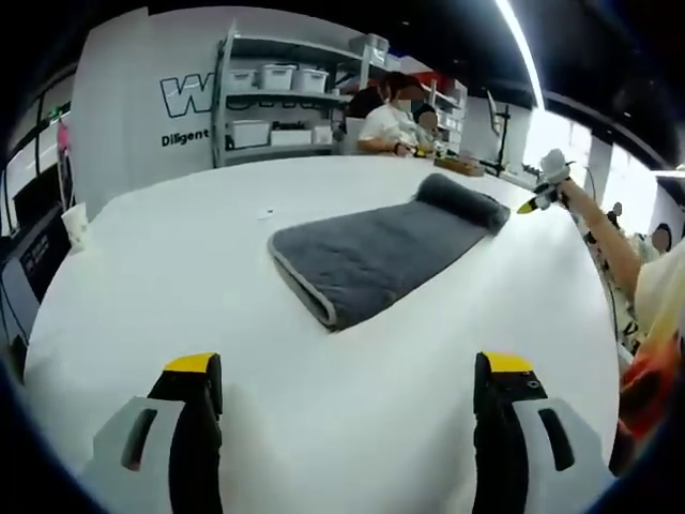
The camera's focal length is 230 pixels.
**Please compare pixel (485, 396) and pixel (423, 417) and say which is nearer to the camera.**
pixel (485, 396)

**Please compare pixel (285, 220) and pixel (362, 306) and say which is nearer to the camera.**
pixel (362, 306)

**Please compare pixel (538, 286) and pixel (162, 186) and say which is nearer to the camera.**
pixel (538, 286)

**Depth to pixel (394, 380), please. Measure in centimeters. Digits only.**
13.8

